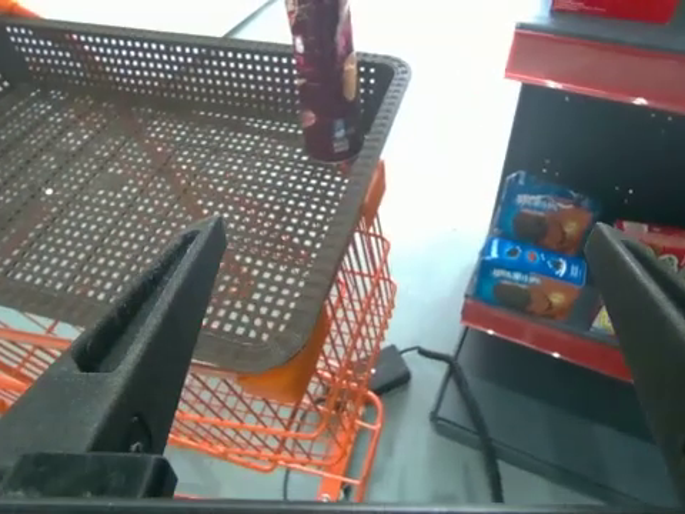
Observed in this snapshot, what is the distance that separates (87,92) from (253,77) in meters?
0.222

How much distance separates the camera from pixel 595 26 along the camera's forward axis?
0.396 m

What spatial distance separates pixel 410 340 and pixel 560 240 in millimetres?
532

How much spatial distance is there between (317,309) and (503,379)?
82.6 cm

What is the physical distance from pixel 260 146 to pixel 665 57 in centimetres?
37.4

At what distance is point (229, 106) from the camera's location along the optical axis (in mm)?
548

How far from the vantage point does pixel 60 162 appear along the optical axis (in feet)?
1.695

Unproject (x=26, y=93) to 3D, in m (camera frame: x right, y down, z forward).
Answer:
(-0.381, -0.198, 0.600)

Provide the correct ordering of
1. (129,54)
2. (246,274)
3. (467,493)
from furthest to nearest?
1. (467,493)
2. (129,54)
3. (246,274)

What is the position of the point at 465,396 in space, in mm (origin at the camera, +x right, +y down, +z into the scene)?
(262, 292, 983)

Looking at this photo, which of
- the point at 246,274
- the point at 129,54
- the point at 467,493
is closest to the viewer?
the point at 246,274

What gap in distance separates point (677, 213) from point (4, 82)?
902mm

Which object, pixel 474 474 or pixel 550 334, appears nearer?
pixel 550 334

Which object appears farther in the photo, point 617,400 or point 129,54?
point 617,400

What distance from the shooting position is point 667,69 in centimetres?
36.4

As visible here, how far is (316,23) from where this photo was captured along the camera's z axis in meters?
0.379

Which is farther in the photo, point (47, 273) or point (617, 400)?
point (617, 400)

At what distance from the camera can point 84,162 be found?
515 millimetres

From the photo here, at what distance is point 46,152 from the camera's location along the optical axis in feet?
1.733

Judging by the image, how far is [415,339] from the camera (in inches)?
45.48

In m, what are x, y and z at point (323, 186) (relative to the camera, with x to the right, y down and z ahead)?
(-0.017, -0.068, 0.462)

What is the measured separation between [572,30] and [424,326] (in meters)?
0.863

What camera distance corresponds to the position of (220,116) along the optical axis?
55.0 cm
